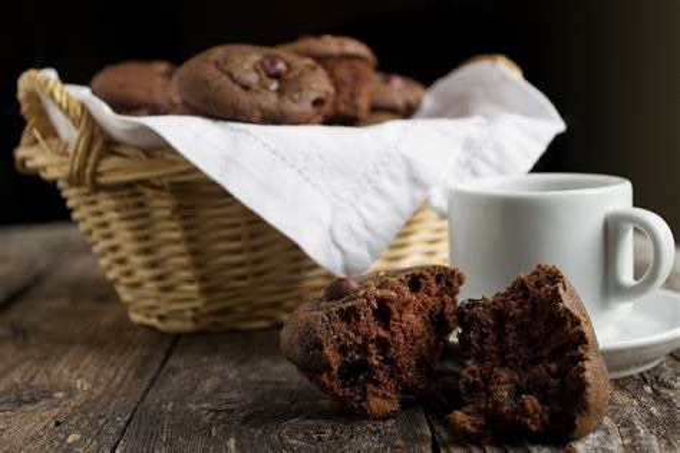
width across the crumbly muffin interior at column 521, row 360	5.9 cm.
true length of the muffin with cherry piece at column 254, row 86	7.1 cm.
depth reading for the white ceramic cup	53.9 cm.
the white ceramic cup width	6.3 cm.
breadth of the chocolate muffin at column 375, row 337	6.6 cm.
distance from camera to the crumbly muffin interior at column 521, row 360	49.3 cm.
